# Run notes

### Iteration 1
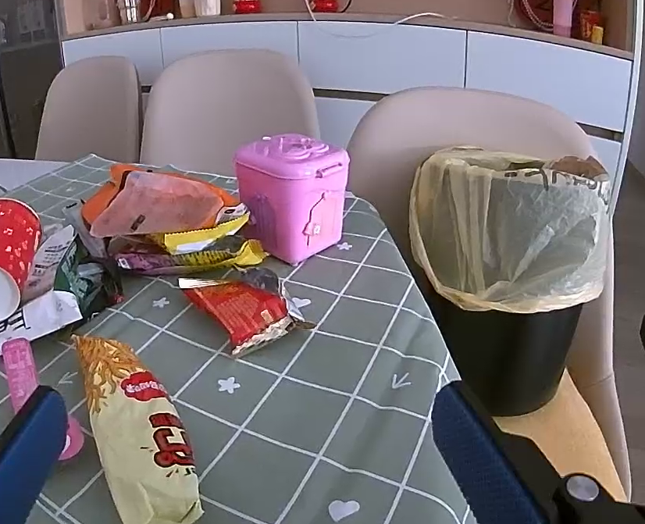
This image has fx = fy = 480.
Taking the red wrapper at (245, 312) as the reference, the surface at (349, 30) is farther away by seventy-four centimetres.
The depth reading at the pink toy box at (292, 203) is thirty-eight centimetres.
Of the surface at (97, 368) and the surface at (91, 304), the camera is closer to the surface at (97, 368).
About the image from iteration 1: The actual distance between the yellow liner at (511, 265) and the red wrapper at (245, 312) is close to twenty-six centimetres.
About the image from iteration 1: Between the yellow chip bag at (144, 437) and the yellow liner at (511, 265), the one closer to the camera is the yellow chip bag.

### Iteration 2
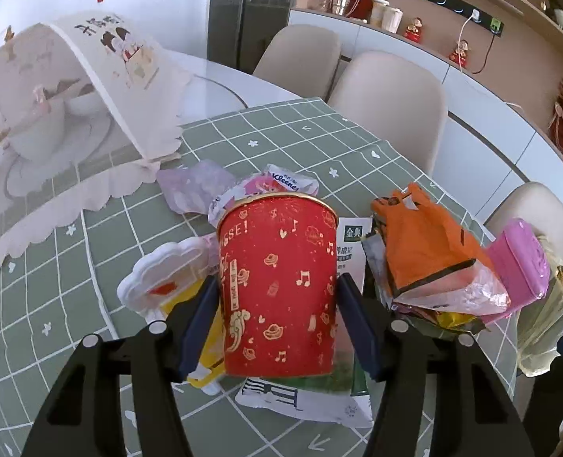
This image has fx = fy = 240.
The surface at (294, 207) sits eleven centimetres from the camera.
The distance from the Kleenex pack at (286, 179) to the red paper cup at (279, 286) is fifteen centimetres.

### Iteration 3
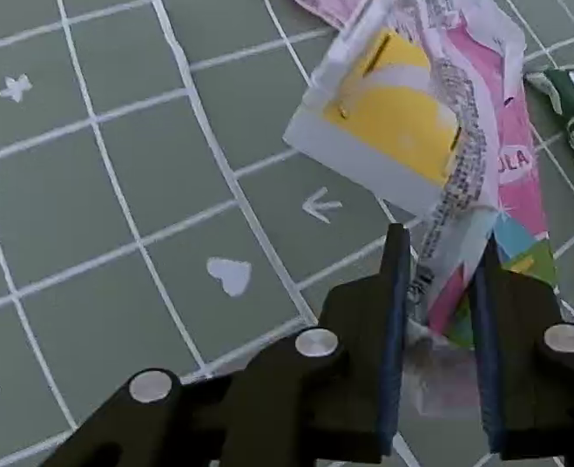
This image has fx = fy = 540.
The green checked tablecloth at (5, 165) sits seventeen centimetres from the camera.
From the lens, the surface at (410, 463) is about eighteen centimetres away.
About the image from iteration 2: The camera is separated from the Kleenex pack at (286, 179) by twenty-three centimetres.
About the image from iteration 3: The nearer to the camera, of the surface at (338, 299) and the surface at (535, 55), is the surface at (338, 299).
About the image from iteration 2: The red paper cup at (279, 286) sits ten centimetres from the camera.
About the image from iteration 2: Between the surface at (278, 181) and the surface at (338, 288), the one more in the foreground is the surface at (338, 288).
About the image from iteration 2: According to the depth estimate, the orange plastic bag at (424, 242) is fourteen centimetres from the camera.
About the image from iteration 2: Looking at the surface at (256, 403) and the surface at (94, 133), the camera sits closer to the surface at (256, 403).
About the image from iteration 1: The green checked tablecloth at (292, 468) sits twenty-four centimetres from the camera.
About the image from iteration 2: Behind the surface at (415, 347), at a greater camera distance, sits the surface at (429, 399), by eight centimetres.
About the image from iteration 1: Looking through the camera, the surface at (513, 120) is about sixty centimetres away.
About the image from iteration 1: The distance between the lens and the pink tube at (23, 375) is twenty-five centimetres.
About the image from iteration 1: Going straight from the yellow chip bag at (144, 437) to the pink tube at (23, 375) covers ten centimetres.
